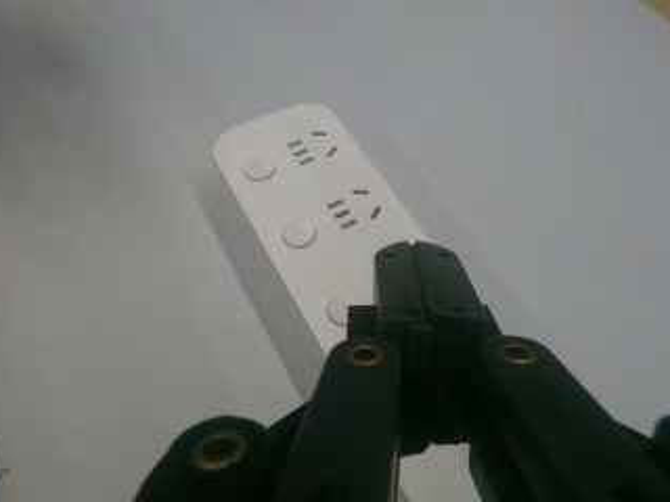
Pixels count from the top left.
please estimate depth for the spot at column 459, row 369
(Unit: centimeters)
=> About 8cm.
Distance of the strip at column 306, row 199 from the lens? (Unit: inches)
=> About 8in.
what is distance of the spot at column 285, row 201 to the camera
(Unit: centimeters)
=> About 22cm.
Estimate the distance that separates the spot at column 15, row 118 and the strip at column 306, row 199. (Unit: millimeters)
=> About 191mm.
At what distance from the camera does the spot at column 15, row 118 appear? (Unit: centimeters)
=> About 28cm.
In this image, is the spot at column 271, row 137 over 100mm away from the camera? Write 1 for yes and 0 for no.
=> 1
